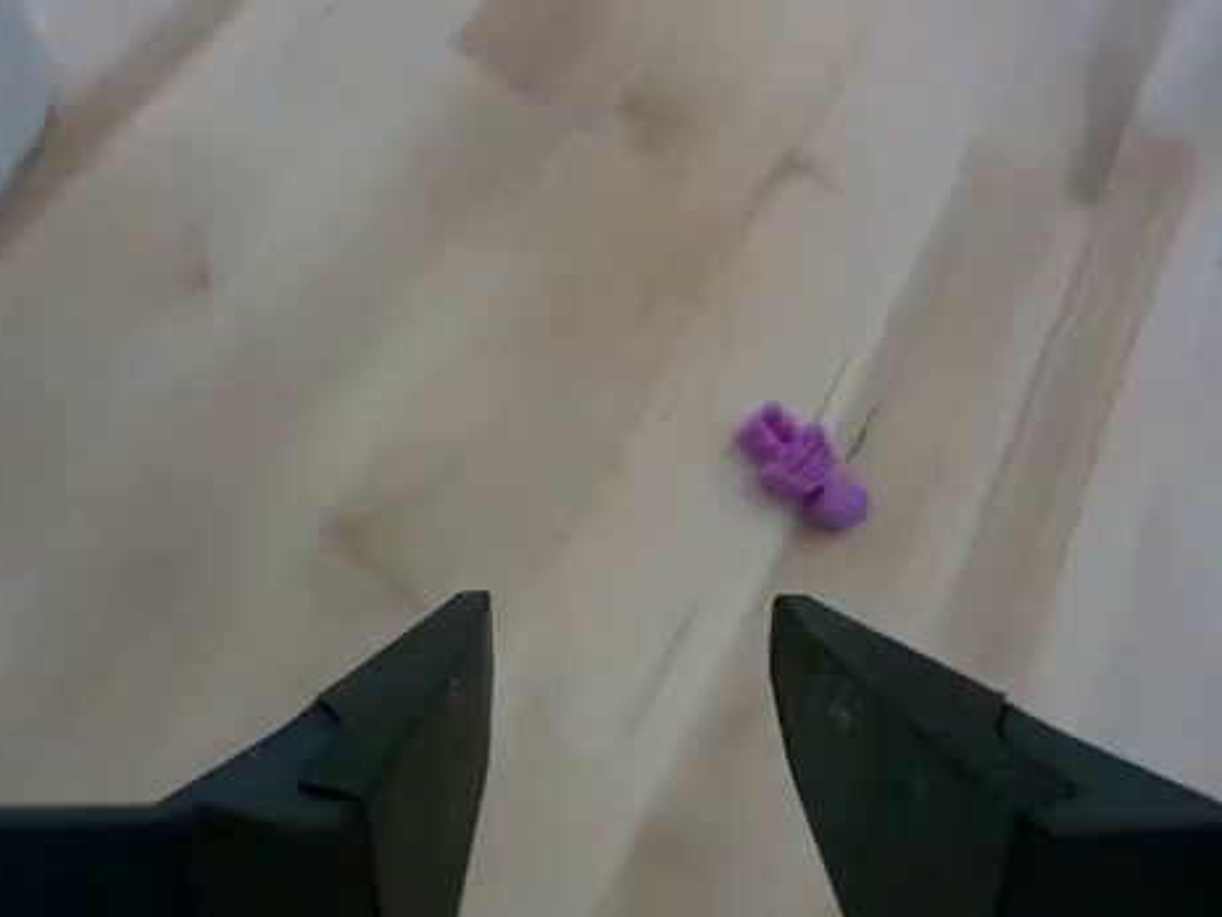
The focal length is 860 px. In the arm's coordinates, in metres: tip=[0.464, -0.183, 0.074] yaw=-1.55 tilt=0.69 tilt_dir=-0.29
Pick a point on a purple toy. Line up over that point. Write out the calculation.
Purple toy: pixel (788, 449)
Going straight down, the gripper lands at: (520, 677)
Gap right in the picture ≈ 0.060 m
Gap up in the picture ≈ 0.051 m
Picture right, in the arm's axes = (cos(yaw), sin(yaw)) = (cos(-1.55), sin(-1.55)) = (0.021, -1.000)
Picture up, in the arm's axes = (-sin(yaw), cos(yaw)) = (1.000, 0.021)
Move = gap right × picture right + gap up × picture up = 0.060 × (0.021, -1.000) + 0.051 × (1.000, 0.021) = (0.052, -0.059) m
Goal = tip + move = (0.464, -0.183) + (0.052, -0.059) = (0.516, -0.242) m
Distance to move = √(0.052² + (-0.059)²) = 0.079 m
Already lined up (within 0.02 m)? 0.079 ≥ 0.02, so no
